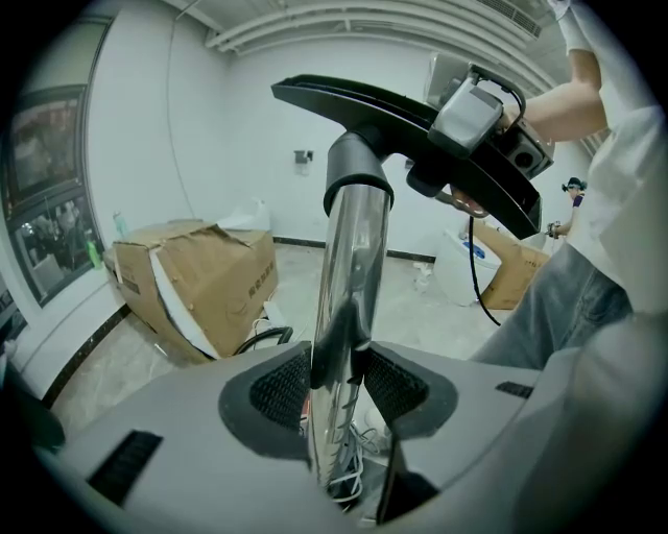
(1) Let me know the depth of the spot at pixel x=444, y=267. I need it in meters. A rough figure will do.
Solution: 1.4 m
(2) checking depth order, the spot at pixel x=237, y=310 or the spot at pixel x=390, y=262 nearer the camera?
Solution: the spot at pixel x=237, y=310
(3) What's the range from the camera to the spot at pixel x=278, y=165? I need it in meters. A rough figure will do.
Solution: 1.5 m
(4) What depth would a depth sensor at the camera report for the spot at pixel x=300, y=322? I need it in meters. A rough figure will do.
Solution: 0.9 m
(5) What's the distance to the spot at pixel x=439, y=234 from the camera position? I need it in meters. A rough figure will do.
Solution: 1.7 m
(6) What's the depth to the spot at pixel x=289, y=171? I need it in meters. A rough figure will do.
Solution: 1.5 m
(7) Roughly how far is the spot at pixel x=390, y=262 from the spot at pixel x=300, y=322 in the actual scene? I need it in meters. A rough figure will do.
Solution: 1.2 m
